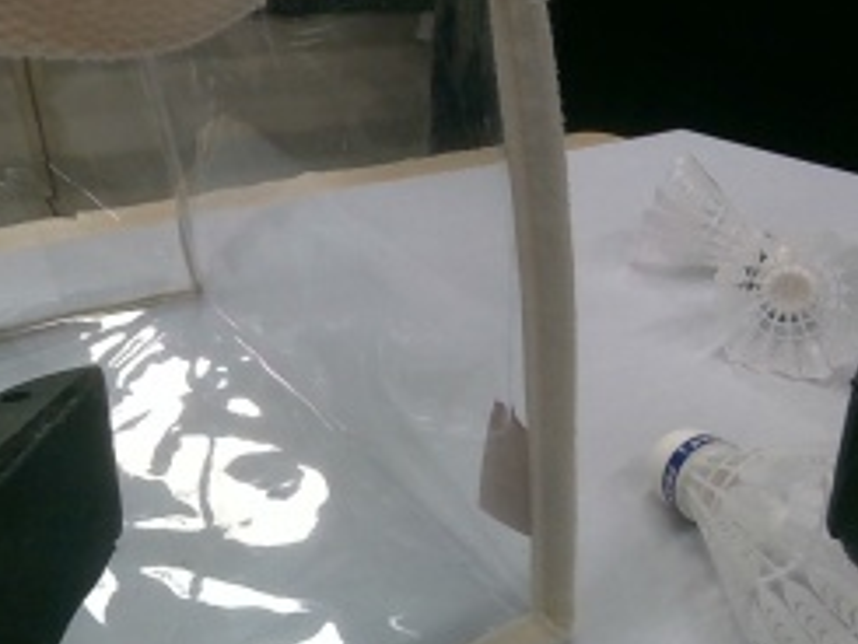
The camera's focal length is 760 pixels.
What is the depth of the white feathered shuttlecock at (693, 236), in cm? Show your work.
Actual size ≈ 4.9 cm
Endpoints: (655, 192), (716, 263)
Size in pixels = √((716 − 655)² + (263 − 192)²) = 94 px
Distance from the camera = focal length × actual size ÷ size in pixels = 760 × 4.9 ÷ 94 = 39.6 cm
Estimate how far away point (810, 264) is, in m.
0.340
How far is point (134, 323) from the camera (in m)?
0.334
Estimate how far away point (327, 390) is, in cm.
27.8
